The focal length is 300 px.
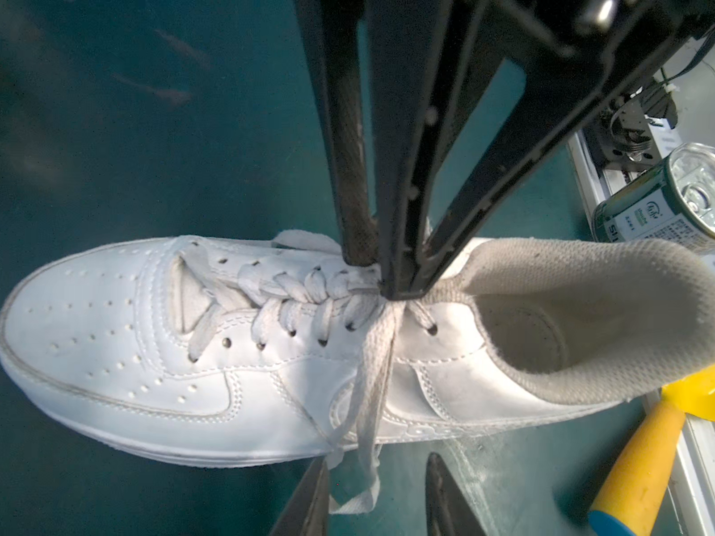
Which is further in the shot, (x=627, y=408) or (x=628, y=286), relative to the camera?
(x=627, y=408)

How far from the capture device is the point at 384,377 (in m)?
0.095

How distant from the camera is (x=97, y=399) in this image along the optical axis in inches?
4.68

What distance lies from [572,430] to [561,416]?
0.110 meters

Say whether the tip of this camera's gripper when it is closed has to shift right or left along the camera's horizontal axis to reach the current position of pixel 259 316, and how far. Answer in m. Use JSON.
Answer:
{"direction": "left", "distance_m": 0.041}

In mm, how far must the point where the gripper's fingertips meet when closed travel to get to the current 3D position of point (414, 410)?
25

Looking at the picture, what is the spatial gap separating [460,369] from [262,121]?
221mm

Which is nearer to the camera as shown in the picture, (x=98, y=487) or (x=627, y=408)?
(x=98, y=487)

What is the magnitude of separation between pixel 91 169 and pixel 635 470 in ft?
1.213

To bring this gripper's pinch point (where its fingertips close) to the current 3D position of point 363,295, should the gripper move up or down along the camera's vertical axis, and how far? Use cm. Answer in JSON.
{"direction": "up", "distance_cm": 4.9}

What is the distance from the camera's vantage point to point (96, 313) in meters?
0.120

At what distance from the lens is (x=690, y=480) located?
0.582ft

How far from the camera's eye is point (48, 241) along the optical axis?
18.5 cm

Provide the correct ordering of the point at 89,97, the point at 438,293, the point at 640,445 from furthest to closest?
the point at 89,97 > the point at 640,445 > the point at 438,293

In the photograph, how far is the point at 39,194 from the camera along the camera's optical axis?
195 millimetres

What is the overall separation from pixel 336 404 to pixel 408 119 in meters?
0.092

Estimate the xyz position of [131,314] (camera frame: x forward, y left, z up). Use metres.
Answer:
(0.118, 0.084, -0.017)

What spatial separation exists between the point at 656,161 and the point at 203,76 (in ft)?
1.293

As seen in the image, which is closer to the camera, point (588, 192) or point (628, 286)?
point (628, 286)

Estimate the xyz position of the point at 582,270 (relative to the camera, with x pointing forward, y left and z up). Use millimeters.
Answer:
(121, -95, -1)

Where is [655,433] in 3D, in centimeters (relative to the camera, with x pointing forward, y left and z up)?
(17.2, -19.0, -9.8)

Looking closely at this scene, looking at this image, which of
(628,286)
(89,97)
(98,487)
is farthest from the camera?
(89,97)

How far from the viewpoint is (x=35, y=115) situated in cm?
21.4

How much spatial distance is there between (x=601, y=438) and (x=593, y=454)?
1.2cm

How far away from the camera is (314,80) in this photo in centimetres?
8.2

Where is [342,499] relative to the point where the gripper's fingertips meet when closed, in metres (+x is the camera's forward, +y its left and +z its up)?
(0.064, 0.013, -0.056)

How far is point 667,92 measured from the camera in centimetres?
31.1
